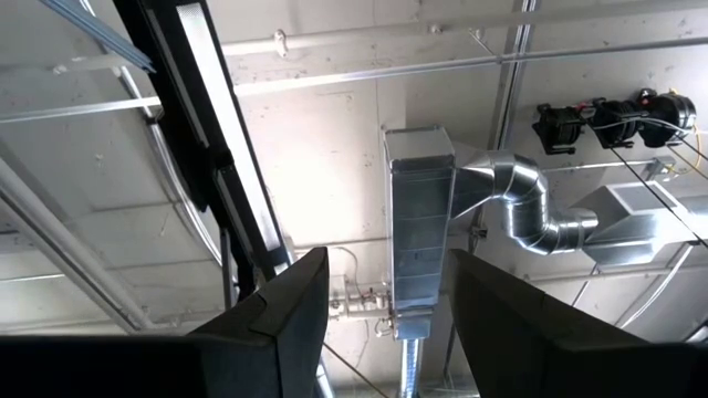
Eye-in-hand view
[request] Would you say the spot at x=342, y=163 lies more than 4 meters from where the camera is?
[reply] no
